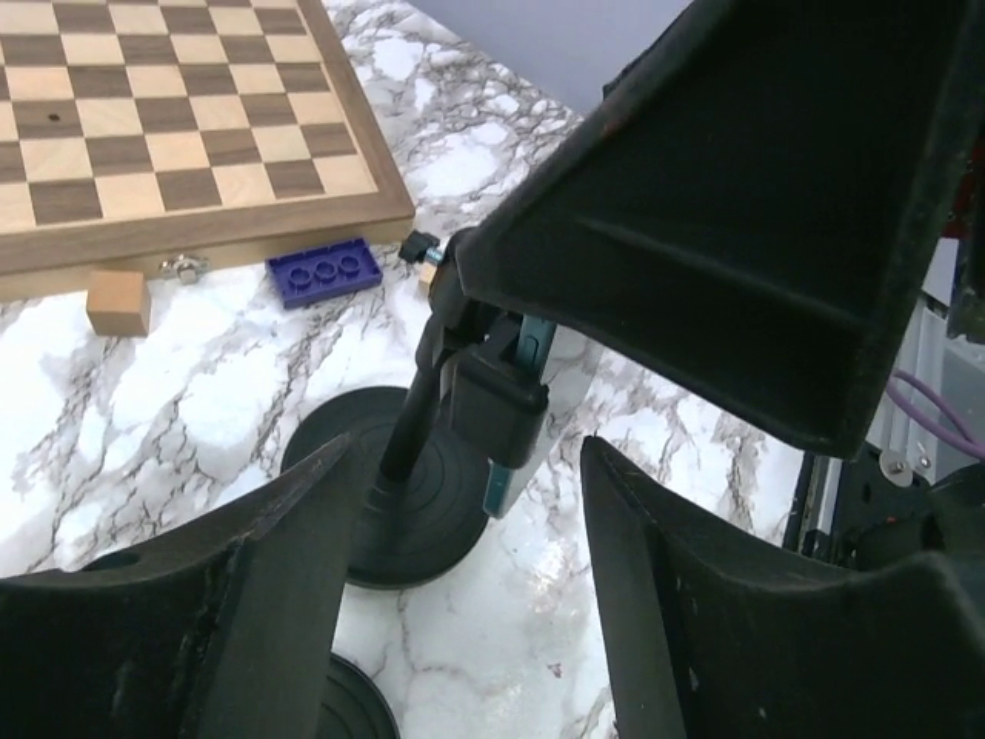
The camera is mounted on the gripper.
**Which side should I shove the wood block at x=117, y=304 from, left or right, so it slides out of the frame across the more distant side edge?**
left

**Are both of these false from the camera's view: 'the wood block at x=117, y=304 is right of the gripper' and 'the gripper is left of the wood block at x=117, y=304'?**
yes

